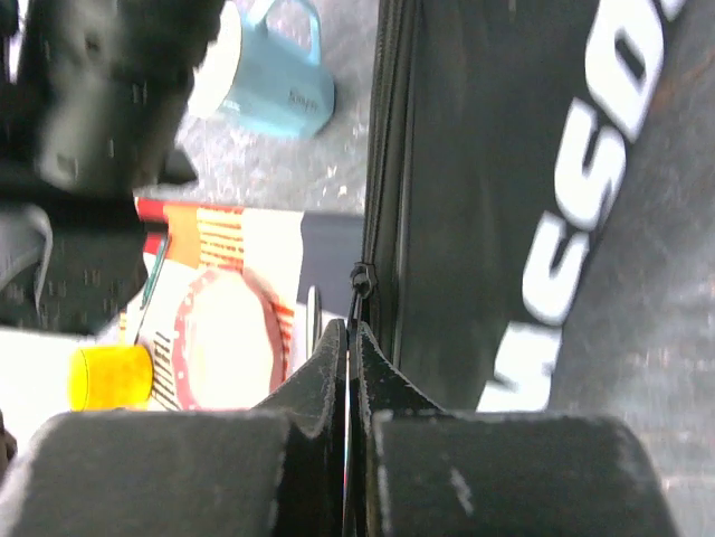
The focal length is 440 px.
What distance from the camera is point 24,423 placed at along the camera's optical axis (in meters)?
0.756

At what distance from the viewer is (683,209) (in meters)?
0.224

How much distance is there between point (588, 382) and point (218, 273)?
36.8cm

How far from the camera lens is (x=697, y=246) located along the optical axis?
0.220m

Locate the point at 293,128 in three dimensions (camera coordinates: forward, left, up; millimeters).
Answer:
(375, 54, 122)

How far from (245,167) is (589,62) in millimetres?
355

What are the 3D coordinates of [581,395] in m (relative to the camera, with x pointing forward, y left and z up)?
(0.252, -0.131, -0.073)

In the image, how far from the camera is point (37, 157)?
15.9 cm

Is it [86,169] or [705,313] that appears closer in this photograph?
[86,169]

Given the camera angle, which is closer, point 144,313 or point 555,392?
point 555,392

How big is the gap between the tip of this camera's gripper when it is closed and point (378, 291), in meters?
0.017

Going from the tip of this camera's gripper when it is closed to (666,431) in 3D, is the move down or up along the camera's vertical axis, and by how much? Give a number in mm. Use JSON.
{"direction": "down", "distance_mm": 63}

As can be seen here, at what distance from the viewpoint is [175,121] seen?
0.559ft

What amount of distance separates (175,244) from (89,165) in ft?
1.441

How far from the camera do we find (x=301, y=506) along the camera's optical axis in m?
0.044

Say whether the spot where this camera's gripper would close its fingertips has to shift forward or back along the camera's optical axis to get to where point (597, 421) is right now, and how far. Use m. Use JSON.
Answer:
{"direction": "back", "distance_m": 0.115}

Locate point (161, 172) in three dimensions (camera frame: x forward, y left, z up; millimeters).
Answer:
(187, 84, 42)

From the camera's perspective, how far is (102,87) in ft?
0.479

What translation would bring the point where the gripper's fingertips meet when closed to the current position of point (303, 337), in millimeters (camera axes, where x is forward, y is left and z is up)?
(259, 47, -42)

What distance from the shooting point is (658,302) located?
0.752 ft

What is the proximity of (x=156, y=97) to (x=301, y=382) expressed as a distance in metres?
0.122

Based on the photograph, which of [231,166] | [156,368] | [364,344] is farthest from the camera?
[156,368]

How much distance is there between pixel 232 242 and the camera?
486mm

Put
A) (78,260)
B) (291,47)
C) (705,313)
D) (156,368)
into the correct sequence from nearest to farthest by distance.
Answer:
1. (78,260)
2. (705,313)
3. (291,47)
4. (156,368)

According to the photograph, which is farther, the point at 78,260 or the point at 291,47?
the point at 291,47

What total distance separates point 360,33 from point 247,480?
41.4 centimetres

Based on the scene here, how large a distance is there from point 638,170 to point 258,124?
0.899ft
